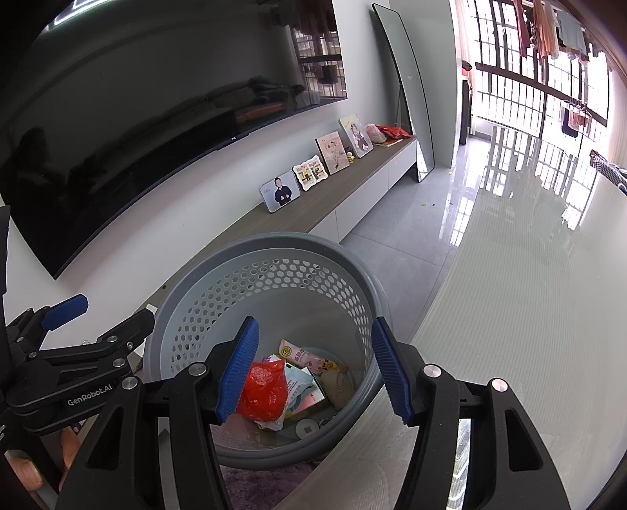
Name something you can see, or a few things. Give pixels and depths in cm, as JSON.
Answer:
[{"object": "glossy white table", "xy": [510, 334], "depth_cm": 13.8}]

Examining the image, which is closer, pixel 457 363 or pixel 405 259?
pixel 457 363

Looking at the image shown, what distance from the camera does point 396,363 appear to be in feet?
0.270

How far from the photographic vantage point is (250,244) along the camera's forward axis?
0.304 m

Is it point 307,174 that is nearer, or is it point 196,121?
point 196,121

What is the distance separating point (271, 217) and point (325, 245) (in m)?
0.696

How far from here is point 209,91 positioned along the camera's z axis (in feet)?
1.784

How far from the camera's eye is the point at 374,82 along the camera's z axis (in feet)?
4.167

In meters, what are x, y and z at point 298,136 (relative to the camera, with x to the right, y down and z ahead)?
(-0.074, -0.607, 1.003)

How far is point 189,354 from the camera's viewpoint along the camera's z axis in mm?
274

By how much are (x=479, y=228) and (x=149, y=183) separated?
74.9cm

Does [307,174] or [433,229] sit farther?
[433,229]

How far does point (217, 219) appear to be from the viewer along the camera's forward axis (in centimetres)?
86.7

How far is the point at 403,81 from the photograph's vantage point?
48.48 inches

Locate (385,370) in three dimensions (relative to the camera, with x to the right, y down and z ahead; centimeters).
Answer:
(3.0, 4.4, 9.3)

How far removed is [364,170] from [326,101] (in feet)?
1.280

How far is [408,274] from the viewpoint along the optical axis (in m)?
1.124

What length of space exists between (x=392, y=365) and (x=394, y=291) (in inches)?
41.05
